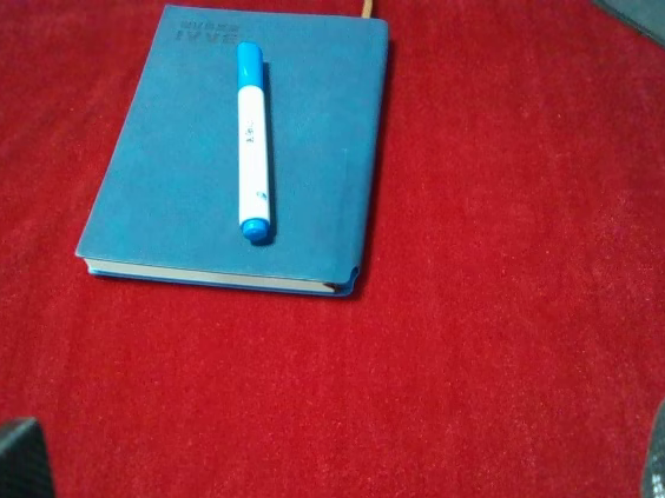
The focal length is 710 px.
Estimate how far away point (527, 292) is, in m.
0.38
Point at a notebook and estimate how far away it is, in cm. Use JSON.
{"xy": [313, 176], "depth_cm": 40.7}
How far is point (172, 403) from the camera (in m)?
0.35
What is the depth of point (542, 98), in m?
0.45
